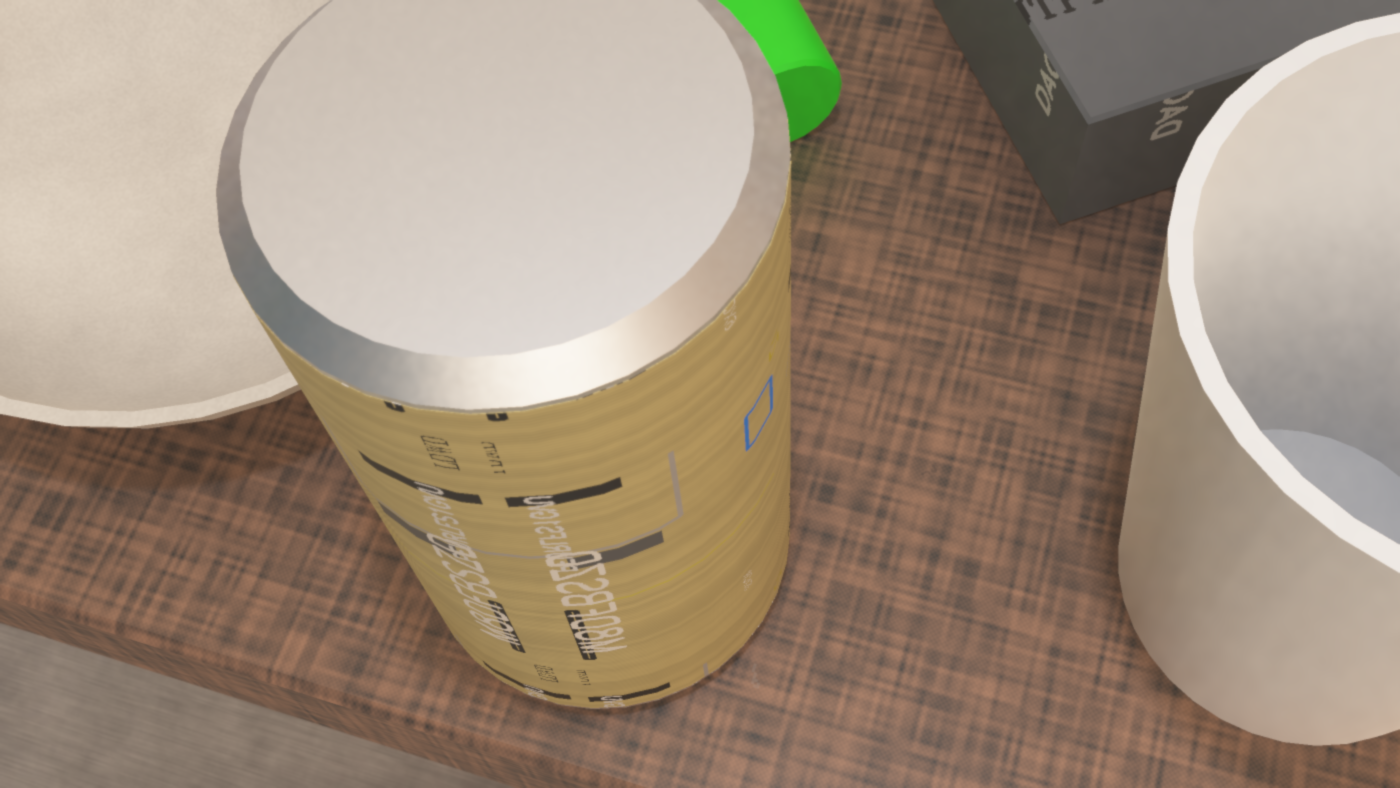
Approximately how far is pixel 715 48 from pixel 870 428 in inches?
4.92

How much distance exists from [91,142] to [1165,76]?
0.721ft

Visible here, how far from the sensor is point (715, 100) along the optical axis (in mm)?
170

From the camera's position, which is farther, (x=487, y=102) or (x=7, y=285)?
(x=7, y=285)

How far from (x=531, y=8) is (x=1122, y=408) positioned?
15.4cm

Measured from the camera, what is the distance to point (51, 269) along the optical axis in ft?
1.004

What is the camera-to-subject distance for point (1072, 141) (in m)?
0.283

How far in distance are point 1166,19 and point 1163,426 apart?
115 mm

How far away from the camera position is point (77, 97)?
0.324 meters

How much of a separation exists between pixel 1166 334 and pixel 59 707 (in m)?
1.100

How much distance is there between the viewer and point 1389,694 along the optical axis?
20.6 cm

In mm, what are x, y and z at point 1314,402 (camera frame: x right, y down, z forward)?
(109, 2, 268)

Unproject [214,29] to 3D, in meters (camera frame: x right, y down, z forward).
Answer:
(-0.107, -0.080, 0.331)

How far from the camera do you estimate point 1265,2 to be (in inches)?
11.18

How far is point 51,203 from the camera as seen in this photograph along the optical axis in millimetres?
314

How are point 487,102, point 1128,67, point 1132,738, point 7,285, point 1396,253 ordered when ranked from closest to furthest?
1. point 487,102
2. point 1396,253
3. point 1132,738
4. point 1128,67
5. point 7,285

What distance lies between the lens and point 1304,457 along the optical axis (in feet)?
0.897

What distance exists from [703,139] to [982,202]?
152 mm

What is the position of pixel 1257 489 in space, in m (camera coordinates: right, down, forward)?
(0.065, 0.011, 0.176)

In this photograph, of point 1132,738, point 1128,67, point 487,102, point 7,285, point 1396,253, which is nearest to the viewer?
point 487,102

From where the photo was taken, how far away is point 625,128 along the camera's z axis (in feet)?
0.553

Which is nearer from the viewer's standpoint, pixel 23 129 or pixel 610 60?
pixel 610 60
